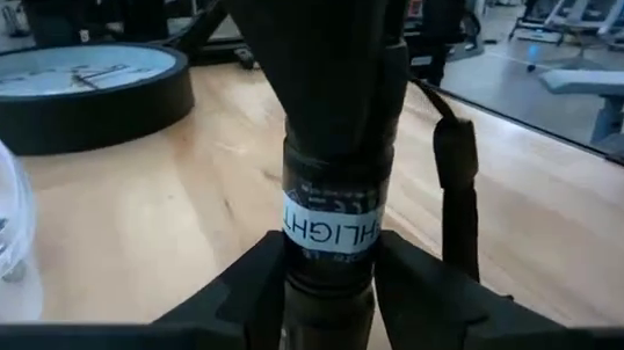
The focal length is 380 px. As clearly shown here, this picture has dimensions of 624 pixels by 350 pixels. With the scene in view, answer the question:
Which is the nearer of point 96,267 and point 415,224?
point 96,267

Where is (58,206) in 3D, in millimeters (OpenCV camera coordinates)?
(-142, 18, 202)

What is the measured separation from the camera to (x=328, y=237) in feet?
0.290

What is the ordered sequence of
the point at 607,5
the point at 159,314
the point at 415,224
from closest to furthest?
the point at 159,314 < the point at 415,224 < the point at 607,5

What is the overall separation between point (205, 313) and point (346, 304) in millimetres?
48

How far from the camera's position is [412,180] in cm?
25.9

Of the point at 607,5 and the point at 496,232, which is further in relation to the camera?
the point at 607,5

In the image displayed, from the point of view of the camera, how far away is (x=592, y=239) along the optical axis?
0.704ft

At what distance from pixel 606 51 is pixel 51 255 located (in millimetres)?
3289

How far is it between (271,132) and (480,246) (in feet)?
0.597

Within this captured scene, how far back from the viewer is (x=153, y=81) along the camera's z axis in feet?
0.903

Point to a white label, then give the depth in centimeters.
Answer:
(329,233), 8.8 centimeters

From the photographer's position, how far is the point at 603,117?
810 millimetres

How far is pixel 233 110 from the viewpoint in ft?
1.148

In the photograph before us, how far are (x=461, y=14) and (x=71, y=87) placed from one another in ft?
1.977

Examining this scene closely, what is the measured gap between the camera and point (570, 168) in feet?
0.948

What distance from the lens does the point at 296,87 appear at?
0.234ft

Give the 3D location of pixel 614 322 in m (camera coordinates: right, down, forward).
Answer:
(0.128, 0.063, 0.163)
